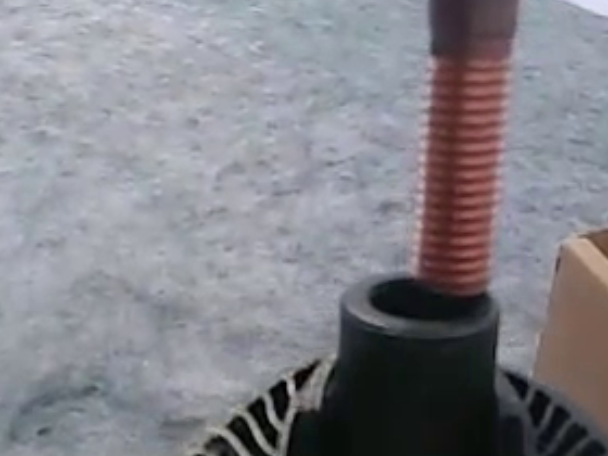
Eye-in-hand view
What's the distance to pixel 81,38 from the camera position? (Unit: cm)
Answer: Approximately 40.5 cm.
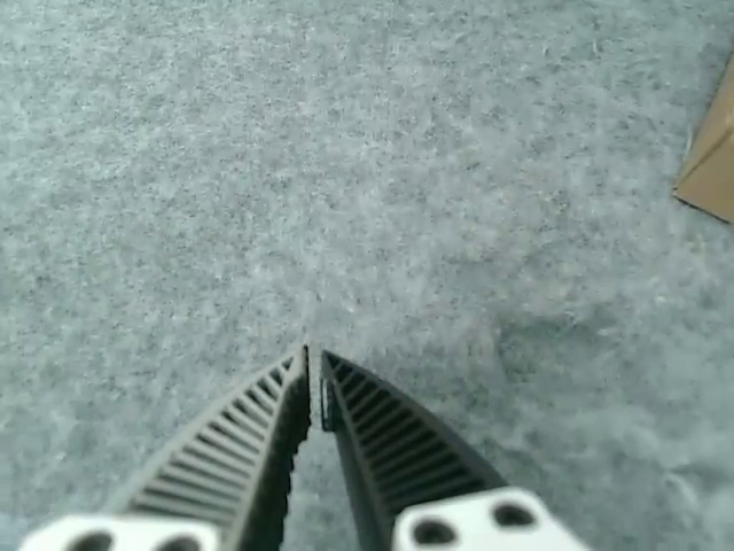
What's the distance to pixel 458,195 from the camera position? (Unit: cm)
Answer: Approximately 20.7 cm.
